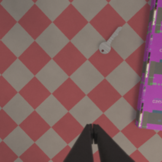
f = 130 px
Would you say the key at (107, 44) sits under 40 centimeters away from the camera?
yes
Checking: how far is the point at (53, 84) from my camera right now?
In camera coordinates, the point at (53, 84) has a depth of 21.4 centimeters.
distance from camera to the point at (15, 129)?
The range from the camera to the point at (15, 129) is 22.2 centimeters.
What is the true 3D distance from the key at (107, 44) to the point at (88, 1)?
As the crow flies, the key at (107, 44) to the point at (88, 1) is 7.3 centimeters.
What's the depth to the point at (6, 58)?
Measured from the camera, the point at (6, 58) is 21.3 centimeters away.
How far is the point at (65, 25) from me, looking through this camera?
The image puts the point at (65, 25) at a depth of 20.6 centimeters.
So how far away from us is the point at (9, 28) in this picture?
The distance between the lens and the point at (9, 28) is 20.9 centimeters.
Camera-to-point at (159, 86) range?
The range from the camera to the point at (159, 86) is 19.7 centimeters.
